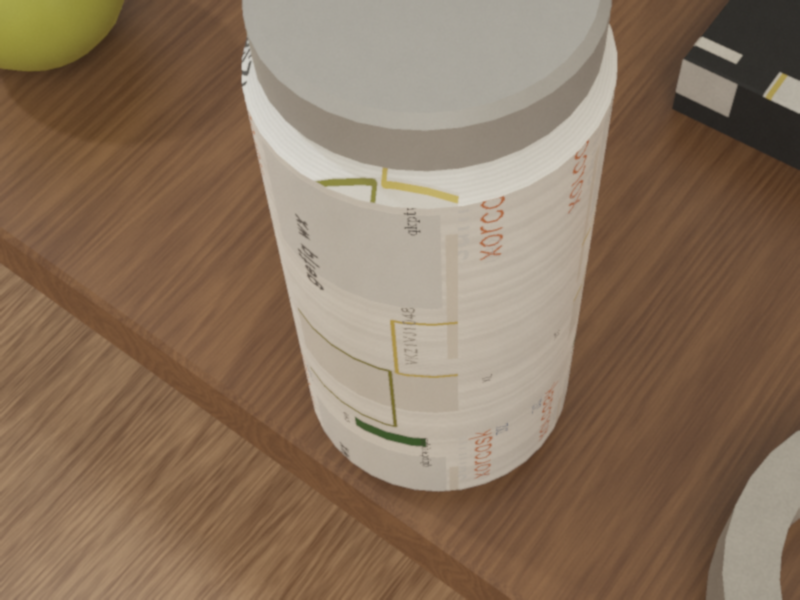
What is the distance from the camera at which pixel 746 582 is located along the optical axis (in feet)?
0.949

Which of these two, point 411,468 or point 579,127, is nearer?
point 579,127

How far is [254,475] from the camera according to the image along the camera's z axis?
1.240m

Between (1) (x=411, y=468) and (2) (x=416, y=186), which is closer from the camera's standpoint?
(2) (x=416, y=186)

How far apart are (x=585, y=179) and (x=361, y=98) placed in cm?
5.3

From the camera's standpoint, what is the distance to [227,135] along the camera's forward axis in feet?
1.307

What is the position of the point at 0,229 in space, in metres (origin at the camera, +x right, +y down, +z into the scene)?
(-0.125, -0.022, 0.383)

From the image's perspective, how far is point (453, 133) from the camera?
0.669 ft

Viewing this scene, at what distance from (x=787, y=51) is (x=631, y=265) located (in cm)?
8.2

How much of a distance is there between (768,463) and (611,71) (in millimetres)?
124

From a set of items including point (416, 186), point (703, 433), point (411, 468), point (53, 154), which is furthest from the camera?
point (53, 154)

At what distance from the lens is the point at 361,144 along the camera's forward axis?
20.9 cm

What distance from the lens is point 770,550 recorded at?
293 millimetres

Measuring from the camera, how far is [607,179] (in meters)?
0.383

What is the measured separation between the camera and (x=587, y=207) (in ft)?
0.811

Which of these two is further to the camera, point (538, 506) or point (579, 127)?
point (538, 506)

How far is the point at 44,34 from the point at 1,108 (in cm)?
4.2

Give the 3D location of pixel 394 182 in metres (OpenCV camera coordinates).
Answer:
(-0.001, -0.021, 0.216)

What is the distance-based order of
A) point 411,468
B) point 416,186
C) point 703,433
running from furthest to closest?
point 703,433, point 411,468, point 416,186

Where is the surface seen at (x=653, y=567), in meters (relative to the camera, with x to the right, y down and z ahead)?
(0.065, 0.069, 0.317)

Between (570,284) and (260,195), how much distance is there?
0.146 meters

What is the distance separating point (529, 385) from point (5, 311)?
1164mm

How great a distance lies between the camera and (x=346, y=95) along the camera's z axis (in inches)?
8.06
